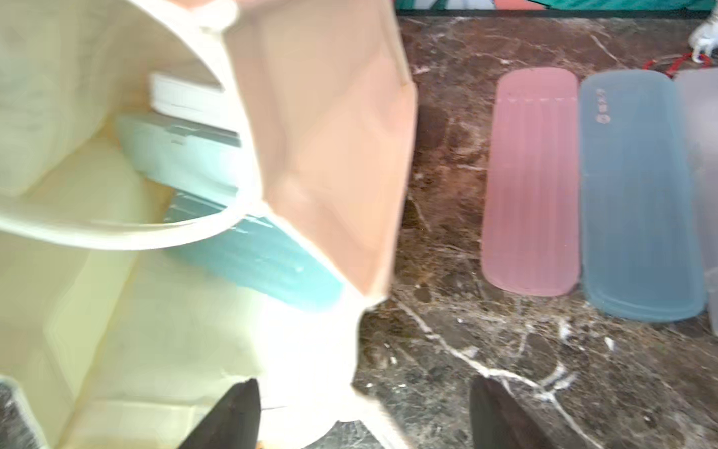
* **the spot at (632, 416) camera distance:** 24.4 centimeters
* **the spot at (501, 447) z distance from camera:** 7.6 centimeters
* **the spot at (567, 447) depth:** 24.8 centimeters
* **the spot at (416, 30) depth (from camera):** 43.6 centimeters
